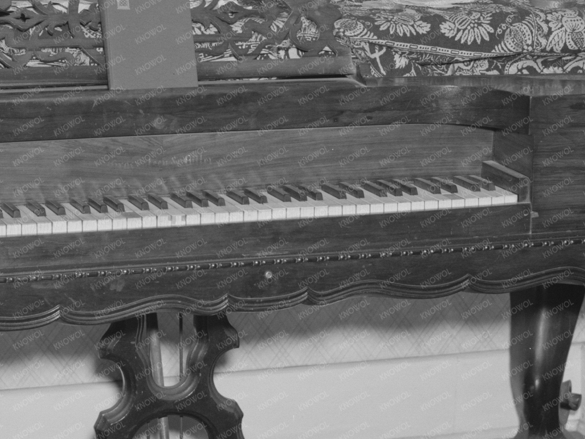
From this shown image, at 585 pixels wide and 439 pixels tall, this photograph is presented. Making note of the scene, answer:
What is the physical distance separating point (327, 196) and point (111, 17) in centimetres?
51

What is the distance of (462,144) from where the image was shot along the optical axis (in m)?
3.10

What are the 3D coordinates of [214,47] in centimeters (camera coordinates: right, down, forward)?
(-14, -30, 281)

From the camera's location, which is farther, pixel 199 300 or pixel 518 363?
pixel 518 363

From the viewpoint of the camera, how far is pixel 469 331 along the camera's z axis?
13.2 feet

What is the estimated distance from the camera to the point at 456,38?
2972 millimetres

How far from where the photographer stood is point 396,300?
3957mm

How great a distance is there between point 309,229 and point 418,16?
476 mm

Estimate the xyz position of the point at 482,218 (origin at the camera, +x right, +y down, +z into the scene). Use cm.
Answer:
(34, 0, 293)

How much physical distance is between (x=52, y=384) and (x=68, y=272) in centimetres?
104

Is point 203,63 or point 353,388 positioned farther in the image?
point 353,388

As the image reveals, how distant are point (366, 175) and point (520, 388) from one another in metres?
1.14

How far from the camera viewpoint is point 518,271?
2975 mm

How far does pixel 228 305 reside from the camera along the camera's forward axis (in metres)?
2.82

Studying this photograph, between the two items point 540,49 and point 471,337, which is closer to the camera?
point 540,49

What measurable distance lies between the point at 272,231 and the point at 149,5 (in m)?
0.45

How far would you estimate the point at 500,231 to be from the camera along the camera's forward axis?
2946 millimetres

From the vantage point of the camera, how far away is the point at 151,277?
276 cm

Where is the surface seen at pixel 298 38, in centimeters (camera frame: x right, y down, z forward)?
(1, -32, 284)

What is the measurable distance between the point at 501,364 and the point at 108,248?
160 cm

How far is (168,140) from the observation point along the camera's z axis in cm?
294
